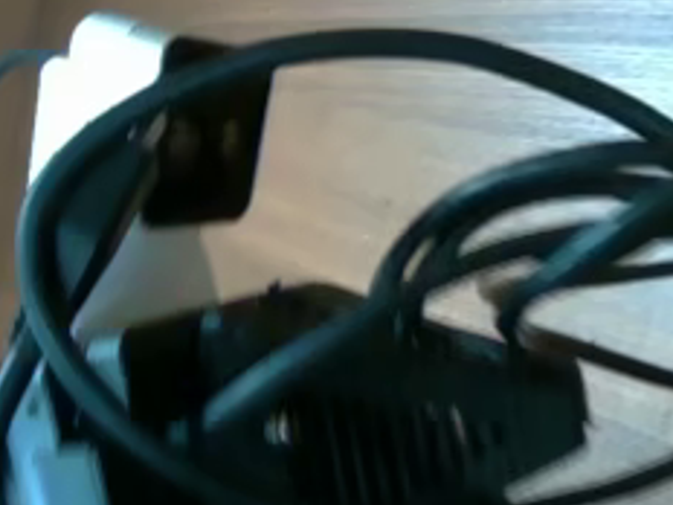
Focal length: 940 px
Q1. For this image, determine the depth of the spot at pixel (x=630, y=311). Answer in a sentence.
A1. The spot at pixel (x=630, y=311) lies at roughly 36.6 centimeters from the camera.

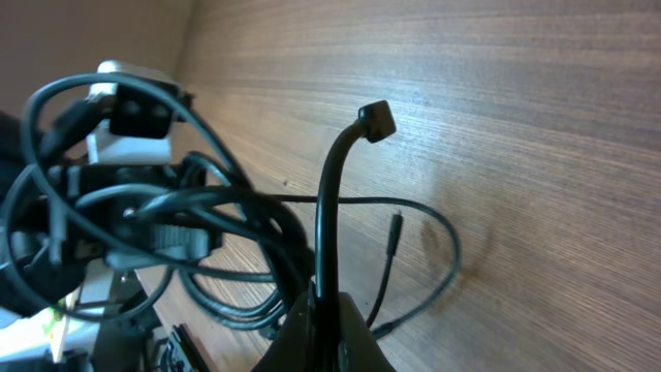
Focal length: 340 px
Q2. For this image, determine the depth of the spot at pixel (x=184, y=313). Answer in a sentence.
A2. The spot at pixel (x=184, y=313) lies at roughly 65.8 centimeters from the camera.

